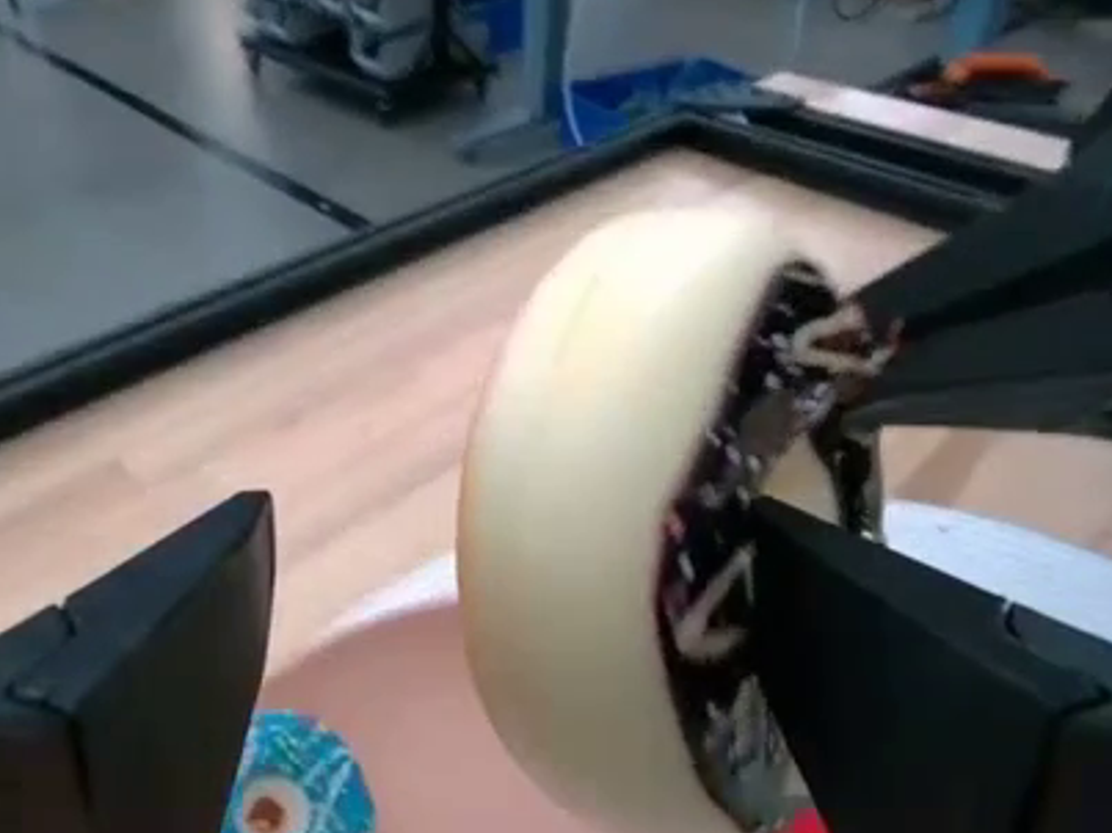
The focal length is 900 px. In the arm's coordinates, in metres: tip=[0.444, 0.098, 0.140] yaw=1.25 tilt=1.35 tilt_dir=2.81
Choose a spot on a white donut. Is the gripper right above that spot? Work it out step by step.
White donut: pixel (605, 387)
Where the gripper would land: (510, 543)
Error right in the image ≈ 0.008 m
Error up in the image ≈ -0.005 m (measured parallel to the ground, though from here the point appears above the landing spot)
Image right, in the arm's axes = (cos(yaw), sin(yaw)) = (cos(1.25), sin(1.25)) = (0.315, 0.949)
Image up, in the arm's axes = (-sin(yaw), cos(yaw)) = (-0.949, 0.315)
Move = error right × image right + error up × image up = 0.008 × (0.315, 0.949) + (-0.005) × (-0.949, 0.315) = (0.007, 0.006) m
Goal = tip + move = (0.444, 0.098) + (0.007, 0.006) = (0.451, 0.104) m
Length of the move = √(0.007² + 0.006²) = 0.009 m
Lined up (within 0.02 m)? 0.009 < 0.02, so yes
